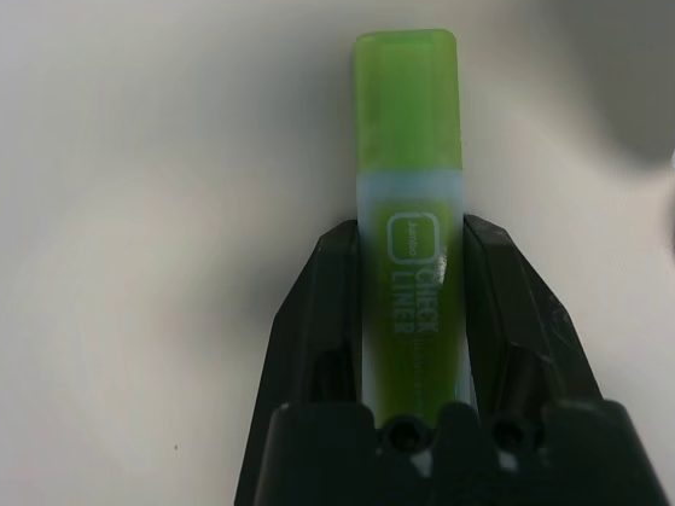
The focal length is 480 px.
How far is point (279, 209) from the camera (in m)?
0.115
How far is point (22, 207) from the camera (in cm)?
11.8
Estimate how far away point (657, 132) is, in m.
0.113
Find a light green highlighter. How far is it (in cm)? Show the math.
Position in the image: (408, 131)
Edge pixels: (359, 229), (462, 226)
Span in pixels = √((462 - 359)² + (229 - 226)²) = 103 px
Real span ≈ 2.2 cm
Depth = focal length · real span / span in pixels = 480 · 2.2 / 103 = 10.3 cm
